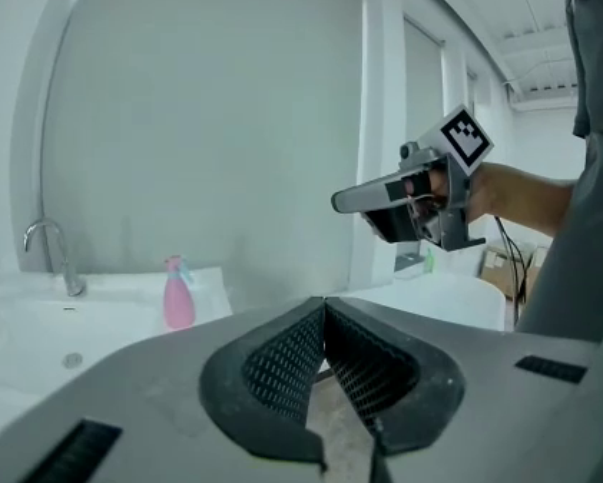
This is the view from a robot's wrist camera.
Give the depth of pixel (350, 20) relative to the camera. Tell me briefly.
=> The depth of pixel (350, 20) is 86.2 cm.
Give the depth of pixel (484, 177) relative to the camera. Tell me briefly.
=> The depth of pixel (484, 177) is 19.5 cm.
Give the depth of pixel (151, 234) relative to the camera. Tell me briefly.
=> The depth of pixel (151, 234) is 82.0 cm.
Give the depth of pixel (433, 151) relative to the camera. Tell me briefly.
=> The depth of pixel (433, 151) is 19.9 cm.
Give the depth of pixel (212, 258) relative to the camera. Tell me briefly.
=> The depth of pixel (212, 258) is 96.7 cm.
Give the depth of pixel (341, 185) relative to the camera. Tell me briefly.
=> The depth of pixel (341, 185) is 116.8 cm.
